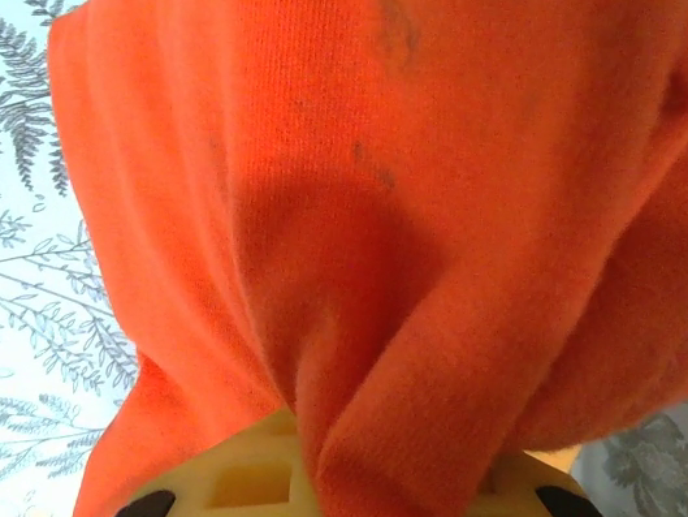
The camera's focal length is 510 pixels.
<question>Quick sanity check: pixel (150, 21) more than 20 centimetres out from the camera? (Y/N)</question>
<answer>N</answer>
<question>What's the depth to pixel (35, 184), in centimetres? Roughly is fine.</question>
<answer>21 centimetres</answer>
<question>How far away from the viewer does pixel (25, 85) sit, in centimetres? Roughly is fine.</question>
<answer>20 centimetres</answer>
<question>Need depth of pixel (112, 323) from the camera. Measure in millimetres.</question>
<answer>216 millimetres</answer>
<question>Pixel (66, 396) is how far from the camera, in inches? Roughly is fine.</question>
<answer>8 inches</answer>
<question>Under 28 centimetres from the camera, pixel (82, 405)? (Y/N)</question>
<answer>Y</answer>
